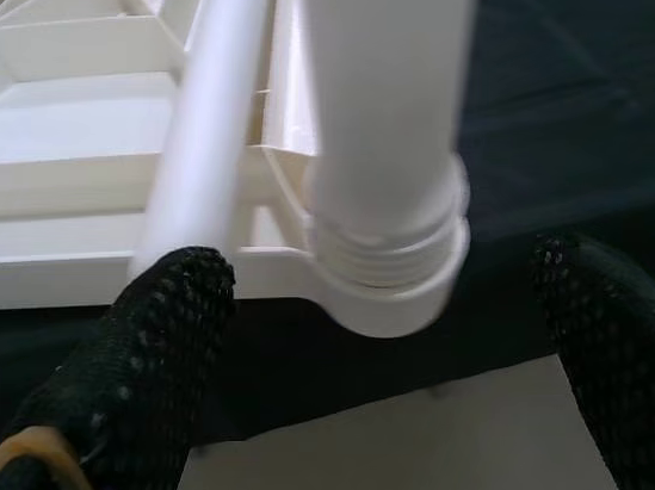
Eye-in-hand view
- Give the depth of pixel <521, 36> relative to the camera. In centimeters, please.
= 26.4
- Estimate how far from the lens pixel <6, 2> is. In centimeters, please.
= 28.6
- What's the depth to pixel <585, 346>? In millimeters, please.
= 79
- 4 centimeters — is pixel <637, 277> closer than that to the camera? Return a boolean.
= false
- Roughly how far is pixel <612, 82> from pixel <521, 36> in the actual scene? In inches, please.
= 2.3
